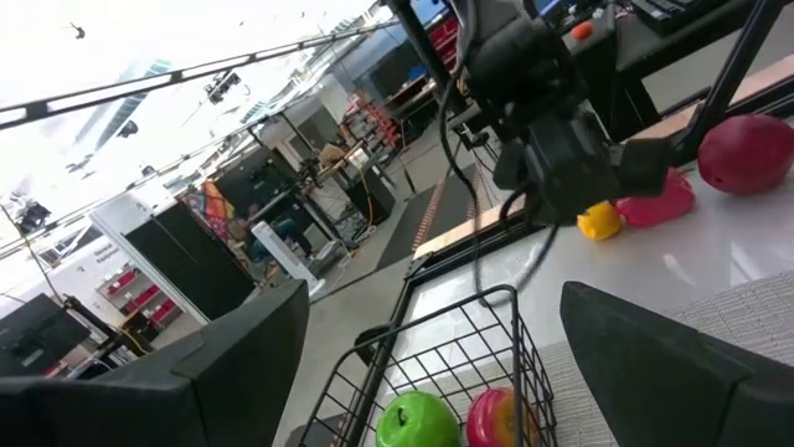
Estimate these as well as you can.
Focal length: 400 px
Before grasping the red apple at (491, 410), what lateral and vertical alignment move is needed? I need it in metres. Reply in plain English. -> 0.067 meters to the right and 0.209 meters down, then it's aligned.
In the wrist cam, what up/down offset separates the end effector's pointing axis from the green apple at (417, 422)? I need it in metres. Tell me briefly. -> Target offset 0.244 meters down.
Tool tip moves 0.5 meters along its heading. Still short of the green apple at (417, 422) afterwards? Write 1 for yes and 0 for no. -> 0
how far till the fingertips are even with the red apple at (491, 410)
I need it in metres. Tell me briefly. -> Estimated 0.173 meters.
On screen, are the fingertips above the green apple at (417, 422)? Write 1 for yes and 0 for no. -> 1.
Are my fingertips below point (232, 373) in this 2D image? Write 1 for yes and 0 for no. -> 0.
